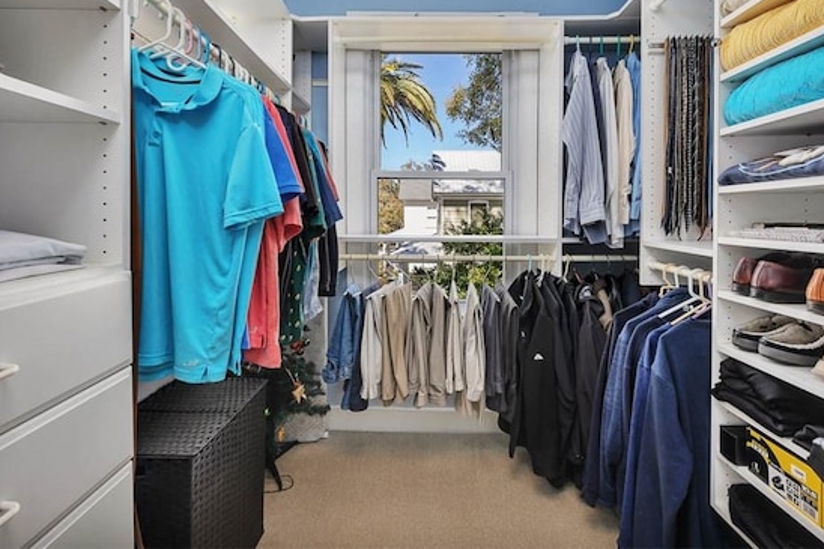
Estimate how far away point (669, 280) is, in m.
1.790
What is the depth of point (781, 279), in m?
1.143
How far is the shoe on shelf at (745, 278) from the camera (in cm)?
125.3
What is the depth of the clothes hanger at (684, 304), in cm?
153.5
